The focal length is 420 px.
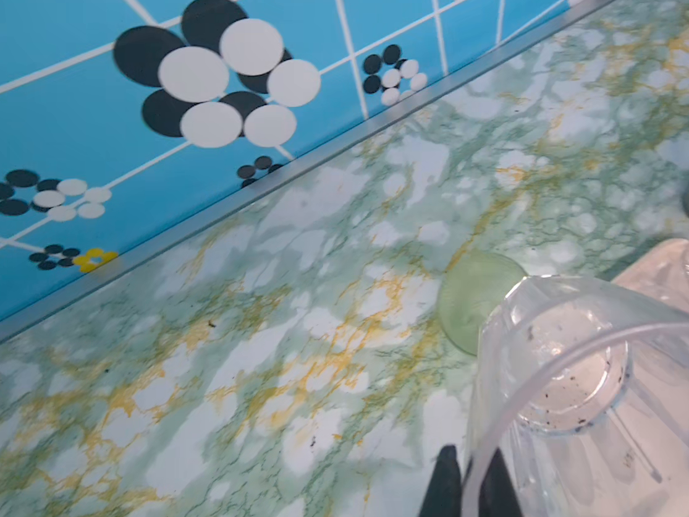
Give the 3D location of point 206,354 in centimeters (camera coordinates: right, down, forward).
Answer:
(-12.5, 8.6, 47.5)

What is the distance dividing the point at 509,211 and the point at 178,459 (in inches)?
15.04

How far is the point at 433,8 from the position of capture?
0.45m

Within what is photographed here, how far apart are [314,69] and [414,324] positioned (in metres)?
0.28

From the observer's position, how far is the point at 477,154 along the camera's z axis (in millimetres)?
454

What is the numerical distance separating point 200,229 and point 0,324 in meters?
0.22

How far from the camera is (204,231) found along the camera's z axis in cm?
54.1

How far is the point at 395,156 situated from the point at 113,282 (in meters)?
0.33

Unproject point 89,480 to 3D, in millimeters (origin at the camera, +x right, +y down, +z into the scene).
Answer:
(-211, 181, 468)

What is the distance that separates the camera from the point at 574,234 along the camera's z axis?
0.39 m

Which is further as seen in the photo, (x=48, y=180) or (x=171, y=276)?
(x=171, y=276)

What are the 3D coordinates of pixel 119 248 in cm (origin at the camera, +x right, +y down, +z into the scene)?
(-24.0, -1.4, 57.0)

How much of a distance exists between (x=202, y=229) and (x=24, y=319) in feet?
0.65

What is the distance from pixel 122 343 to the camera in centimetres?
50.8

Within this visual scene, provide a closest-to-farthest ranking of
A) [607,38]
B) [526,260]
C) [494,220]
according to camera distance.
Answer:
[526,260] < [494,220] < [607,38]

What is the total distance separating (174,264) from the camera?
52.2cm

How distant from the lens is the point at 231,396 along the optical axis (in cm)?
45.1

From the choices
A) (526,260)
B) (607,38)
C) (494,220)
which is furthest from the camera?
(607,38)

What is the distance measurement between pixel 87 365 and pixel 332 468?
27.1cm

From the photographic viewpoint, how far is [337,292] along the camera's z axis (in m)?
0.45

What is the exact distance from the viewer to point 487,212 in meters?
0.43

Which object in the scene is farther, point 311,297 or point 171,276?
point 171,276
